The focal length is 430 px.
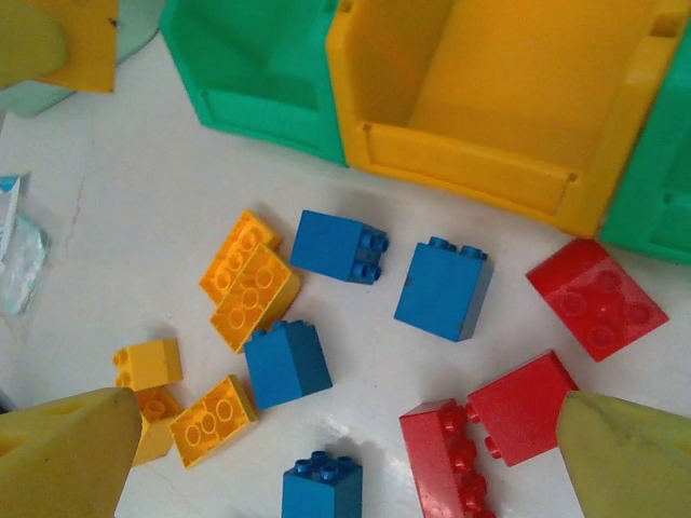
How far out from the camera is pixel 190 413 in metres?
0.273

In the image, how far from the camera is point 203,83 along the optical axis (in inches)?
10.27

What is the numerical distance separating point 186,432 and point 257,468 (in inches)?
2.03

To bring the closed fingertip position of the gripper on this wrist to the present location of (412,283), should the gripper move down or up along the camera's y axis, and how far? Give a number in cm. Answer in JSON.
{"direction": "up", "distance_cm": 2.2}

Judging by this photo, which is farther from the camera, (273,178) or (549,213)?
(273,178)

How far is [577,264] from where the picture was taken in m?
0.179

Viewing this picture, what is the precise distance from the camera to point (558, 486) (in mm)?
188

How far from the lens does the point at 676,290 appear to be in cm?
17.6

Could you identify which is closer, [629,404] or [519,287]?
[629,404]

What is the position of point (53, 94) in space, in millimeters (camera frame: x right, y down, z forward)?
(-285, -162, 412)

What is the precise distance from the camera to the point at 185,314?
0.313 meters

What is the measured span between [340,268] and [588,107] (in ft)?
0.459

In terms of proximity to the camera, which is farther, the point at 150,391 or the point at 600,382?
the point at 150,391

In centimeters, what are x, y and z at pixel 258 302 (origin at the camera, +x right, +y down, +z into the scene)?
(-5.1, 2.6, 25.5)

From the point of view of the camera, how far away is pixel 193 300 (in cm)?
31.0

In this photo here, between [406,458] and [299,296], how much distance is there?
0.111 m

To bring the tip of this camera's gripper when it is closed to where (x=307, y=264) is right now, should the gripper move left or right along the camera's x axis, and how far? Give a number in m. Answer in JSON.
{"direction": "left", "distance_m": 0.021}

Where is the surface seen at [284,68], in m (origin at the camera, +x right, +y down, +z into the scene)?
(-0.040, -0.130, 0.289)

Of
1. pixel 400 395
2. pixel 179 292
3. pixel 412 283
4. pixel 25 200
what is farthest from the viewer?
pixel 25 200

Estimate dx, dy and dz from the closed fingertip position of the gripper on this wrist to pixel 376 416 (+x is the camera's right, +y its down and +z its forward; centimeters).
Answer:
(1.7, 5.3, 13.9)

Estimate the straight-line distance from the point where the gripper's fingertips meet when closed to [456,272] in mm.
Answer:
111

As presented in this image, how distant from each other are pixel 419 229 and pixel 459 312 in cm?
6.2

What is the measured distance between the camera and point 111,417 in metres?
0.085

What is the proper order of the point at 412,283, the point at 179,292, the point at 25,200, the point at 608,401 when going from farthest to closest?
the point at 25,200, the point at 179,292, the point at 412,283, the point at 608,401

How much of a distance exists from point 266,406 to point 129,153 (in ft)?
0.865

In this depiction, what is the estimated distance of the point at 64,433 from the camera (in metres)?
0.072

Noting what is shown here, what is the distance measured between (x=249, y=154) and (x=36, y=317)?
0.292m
